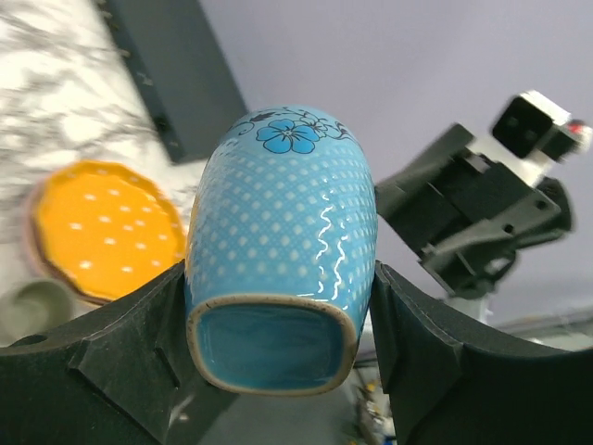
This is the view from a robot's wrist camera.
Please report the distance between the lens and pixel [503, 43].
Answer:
I'd estimate 65.5 cm.
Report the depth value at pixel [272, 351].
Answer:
The camera is 11.8 cm from pixel [272, 351].
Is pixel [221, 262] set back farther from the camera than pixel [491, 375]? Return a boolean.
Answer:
True
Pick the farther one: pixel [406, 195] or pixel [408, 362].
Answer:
Pixel [406, 195] lies farther out.
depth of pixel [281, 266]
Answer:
Roughly 10.3 cm from the viewpoint.
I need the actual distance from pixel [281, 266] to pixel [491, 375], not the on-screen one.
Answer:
It's about 6.1 cm.
